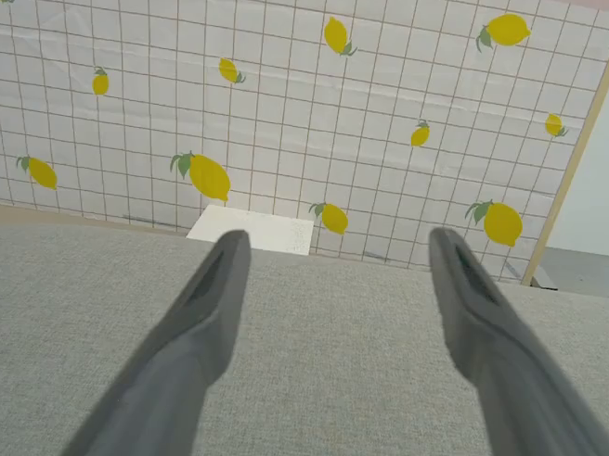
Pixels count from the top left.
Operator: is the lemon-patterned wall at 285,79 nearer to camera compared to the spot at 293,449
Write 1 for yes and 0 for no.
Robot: 0
